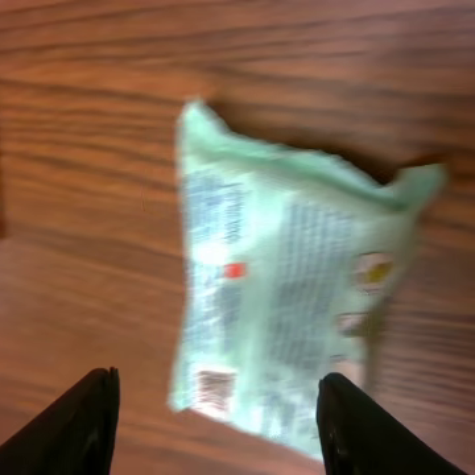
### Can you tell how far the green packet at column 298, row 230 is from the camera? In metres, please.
0.133

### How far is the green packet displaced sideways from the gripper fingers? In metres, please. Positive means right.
+0.024

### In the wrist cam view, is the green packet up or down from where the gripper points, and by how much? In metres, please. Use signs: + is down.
-0.017

